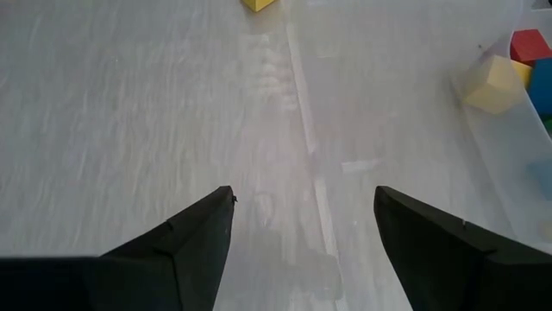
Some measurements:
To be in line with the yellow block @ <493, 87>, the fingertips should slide one hundred fifty-eight millimetres right.
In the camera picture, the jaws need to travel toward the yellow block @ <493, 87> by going up.
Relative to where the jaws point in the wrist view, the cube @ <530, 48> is fifty-seven millimetres up.
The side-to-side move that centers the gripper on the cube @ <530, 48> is one hundred ninety-three millimetres right.
